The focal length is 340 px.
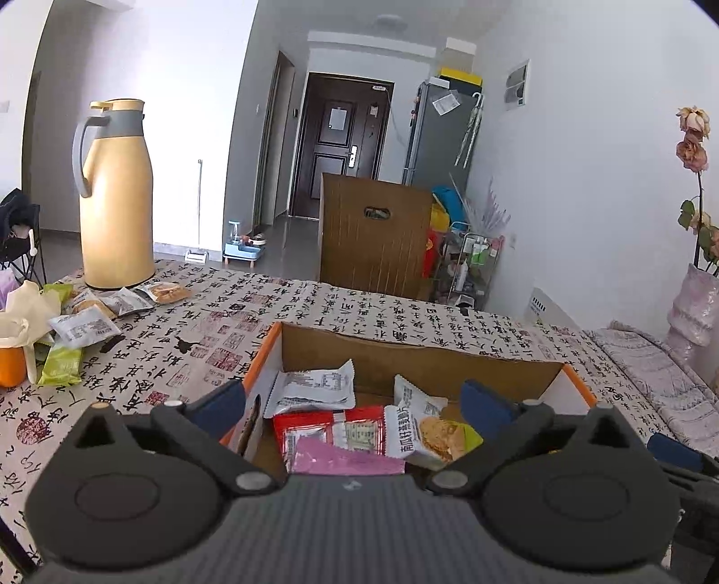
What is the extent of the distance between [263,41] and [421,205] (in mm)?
2414

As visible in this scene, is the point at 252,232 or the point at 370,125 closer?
the point at 252,232

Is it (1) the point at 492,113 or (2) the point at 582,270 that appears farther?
(1) the point at 492,113

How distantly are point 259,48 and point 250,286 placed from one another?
2747 millimetres

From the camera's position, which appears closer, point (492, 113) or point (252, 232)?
point (492, 113)

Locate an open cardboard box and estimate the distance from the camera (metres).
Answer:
(405, 360), 0.332 metres

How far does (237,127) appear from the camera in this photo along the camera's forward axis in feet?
7.666

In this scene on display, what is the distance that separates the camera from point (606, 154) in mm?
921

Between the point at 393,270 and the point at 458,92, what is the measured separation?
7.620 ft

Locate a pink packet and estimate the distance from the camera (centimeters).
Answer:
(343, 458), 20.0 centimeters

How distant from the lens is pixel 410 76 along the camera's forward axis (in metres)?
3.724

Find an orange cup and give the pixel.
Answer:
(11, 366)

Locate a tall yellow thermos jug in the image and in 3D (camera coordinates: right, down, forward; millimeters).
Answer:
[114,197], at (-364, -157, 400)

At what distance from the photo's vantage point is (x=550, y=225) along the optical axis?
4.442 ft

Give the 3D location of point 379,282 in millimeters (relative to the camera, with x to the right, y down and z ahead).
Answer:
(90, -62, 1158)

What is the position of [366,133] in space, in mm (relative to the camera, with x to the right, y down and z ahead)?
(171, -2269, 4158)

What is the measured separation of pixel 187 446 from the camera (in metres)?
0.067

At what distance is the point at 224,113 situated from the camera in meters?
2.167

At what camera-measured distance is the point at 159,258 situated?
0.594 m

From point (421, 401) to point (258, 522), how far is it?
28.1cm

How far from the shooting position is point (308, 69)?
373.7cm
